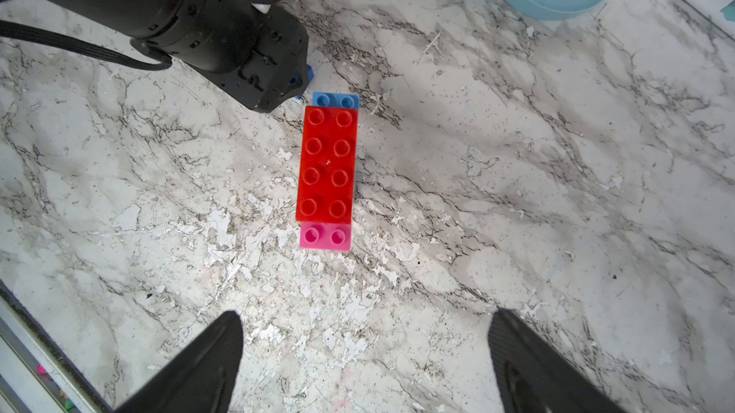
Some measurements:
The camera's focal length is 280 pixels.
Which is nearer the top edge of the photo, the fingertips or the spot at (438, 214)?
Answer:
the spot at (438, 214)
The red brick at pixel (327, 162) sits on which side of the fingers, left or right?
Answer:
left
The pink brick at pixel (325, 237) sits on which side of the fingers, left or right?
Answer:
left
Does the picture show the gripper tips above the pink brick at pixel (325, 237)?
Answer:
no
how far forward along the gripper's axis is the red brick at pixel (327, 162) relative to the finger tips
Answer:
8.2 cm
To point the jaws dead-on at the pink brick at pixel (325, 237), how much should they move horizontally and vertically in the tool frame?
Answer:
left: 2.2 cm, then down: 2.4 cm
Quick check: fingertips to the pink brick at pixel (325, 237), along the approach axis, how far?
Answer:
7.4 cm
